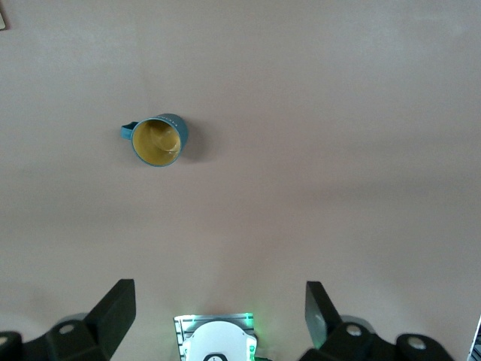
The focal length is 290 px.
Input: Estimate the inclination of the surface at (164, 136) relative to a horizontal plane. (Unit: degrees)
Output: 1
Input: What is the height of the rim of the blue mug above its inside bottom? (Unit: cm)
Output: 9.1
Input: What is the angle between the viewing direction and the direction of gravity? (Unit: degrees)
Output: 19
